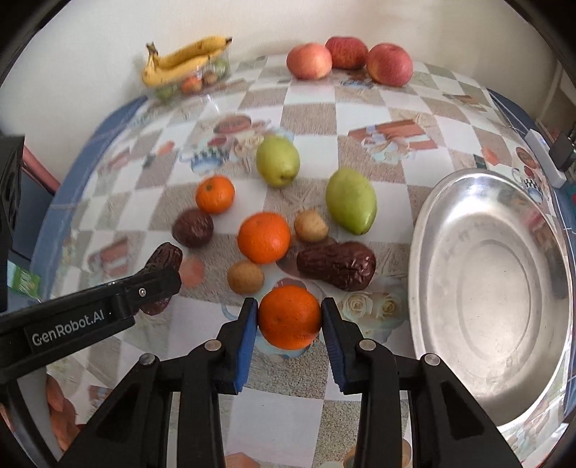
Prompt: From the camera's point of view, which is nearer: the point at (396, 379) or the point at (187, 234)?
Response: The point at (396, 379).

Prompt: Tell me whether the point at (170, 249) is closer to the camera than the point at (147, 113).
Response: Yep.

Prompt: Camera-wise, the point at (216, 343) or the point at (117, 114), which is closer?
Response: The point at (216, 343).

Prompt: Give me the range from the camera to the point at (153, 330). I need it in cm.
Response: 16.7 cm.

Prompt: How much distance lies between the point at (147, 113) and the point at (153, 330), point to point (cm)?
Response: 44.9 cm.

